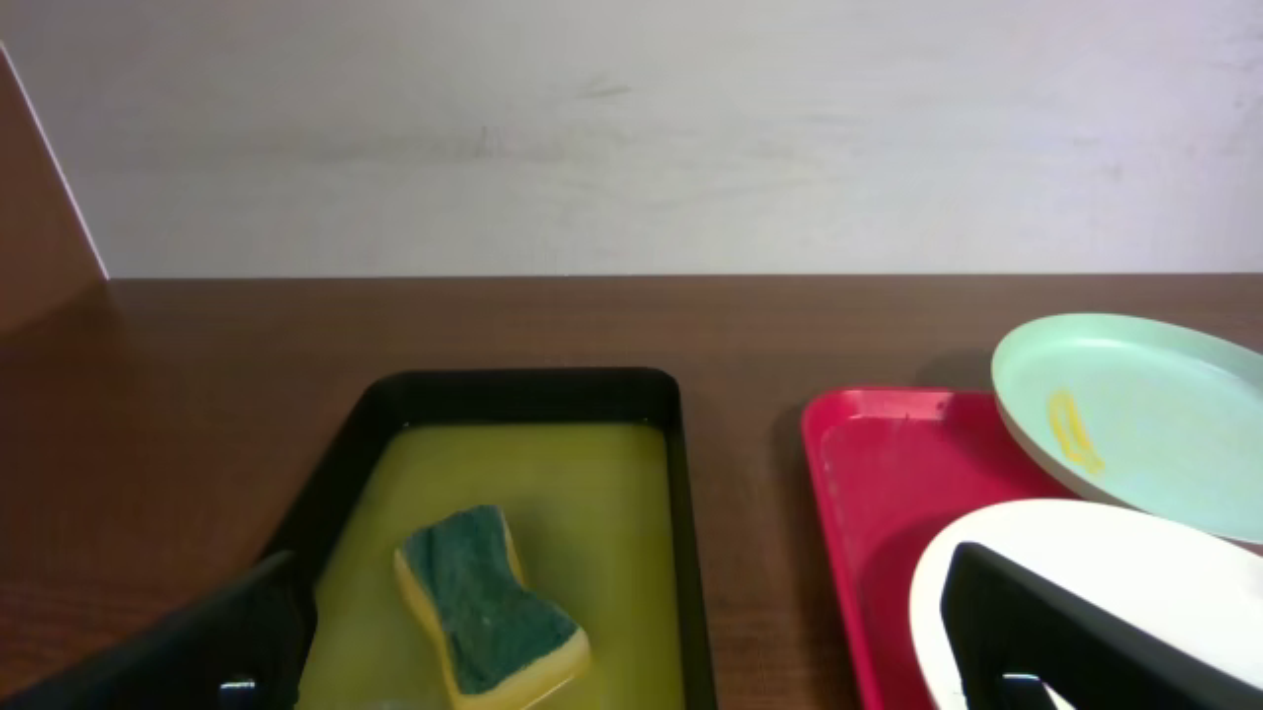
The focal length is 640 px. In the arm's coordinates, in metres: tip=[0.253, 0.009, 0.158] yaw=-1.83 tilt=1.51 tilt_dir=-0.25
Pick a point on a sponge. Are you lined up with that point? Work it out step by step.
Sponge: at (510, 643)
Where the gripper would land if lowered straight down: below the image
Gap right in the image ≈ -0.048 m
Gap up in the image ≈ 0.093 m
Image right, in the arm's axes = (cos(yaw), sin(yaw)) = (cos(-1.83), sin(-1.83)) = (-0.256, -0.967)
Image up, in the arm's axes = (-sin(yaw), cos(yaw)) = (0.967, -0.256)
Move = gap right * image right + gap up * image up = -0.048 * (-0.256, -0.967) + 0.093 * (0.967, -0.256) = (0.102, 0.023) m
Target = tip + move = (0.253, 0.009) + (0.102, 0.023) = (0.355, 0.032) m
Length of the move = sqrt(0.102^2 + 0.023^2) = 0.105 m
Lined up (within 0.02 m)? 0.105 >= 0.02, so no
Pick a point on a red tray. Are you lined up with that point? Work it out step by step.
Red tray: at (914, 454)
Where the gripper would land if lowered straight down: below the image
Gap right in the image ≈ 0.164 m
Gap up in the image ≈ 0.235 m
Image right, in the arm's axes = (cos(yaw), sin(yaw)) = (cos(-1.83), sin(-1.83)) = (-0.256, -0.967)
Image up, in the arm's axes = (-sin(yaw), cos(yaw)) = (0.967, -0.256)
Move = gap right * image right + gap up * image up = 0.164 * (-0.256, -0.967) + 0.235 * (0.967, -0.256) = (0.185, -0.219) m
Target = tip + move = (0.253, 0.009) + (0.185, -0.219) = (0.438, -0.210) m
Length of the move = sqrt(0.185^2 + (-0.219)^2) = 0.287 m
Lined up (within 0.02 m)? 0.287 >= 0.02, so no
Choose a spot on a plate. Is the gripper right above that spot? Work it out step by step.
Plate: at (1129, 393)
Where the gripper would land if lowered straight down: below the image
Gap right in the image ≈ 0.311 m
Gap up in the image ≈ 0.273 m
Image right, in the arm's axes = (cos(yaw), sin(yaw)) = (cos(-1.83), sin(-1.83)) = (-0.256, -0.967)
Image up, in the arm's axes = (-sin(yaw), cos(yaw)) = (0.967, -0.256)
Move = gap right * image right + gap up * image up = 0.311 * (-0.256, -0.967) + 0.273 * (0.967, -0.256) = (0.184, -0.371) m
Target = tip + move = (0.253, 0.009) + (0.184, -0.371) = (0.437, -0.362) m
Length of the move = sqrt(0.184^2 + (-0.371)^2) = 0.414 m
Lined up (within 0.02 m)? 0.414 >= 0.02, so no
